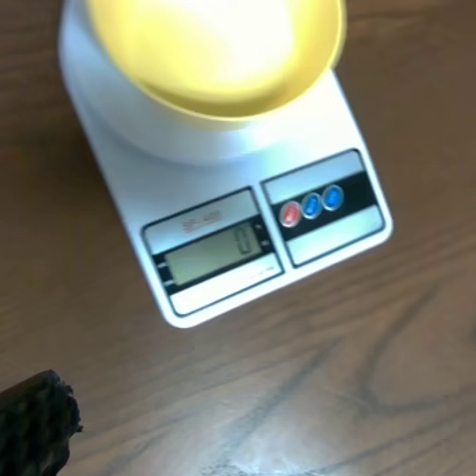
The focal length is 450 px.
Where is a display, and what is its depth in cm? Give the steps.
Pixel: (229, 246)
Opposite edges: (170, 270), (254, 236)
Span in the image = sqrt((254 - 170)**2 + (270 - 236)**2) = 91 px
True span ~ 5.1 cm
Depth = focal length * true span / span in the image = 450 * 5.1 / 91 = 25.2 cm
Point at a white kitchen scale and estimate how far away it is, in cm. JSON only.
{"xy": [250, 200], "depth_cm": 26.0}
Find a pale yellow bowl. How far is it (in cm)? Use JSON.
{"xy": [222, 56], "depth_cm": 24.2}
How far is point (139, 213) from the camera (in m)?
0.244
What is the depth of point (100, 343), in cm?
25.2
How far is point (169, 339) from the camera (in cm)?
26.1
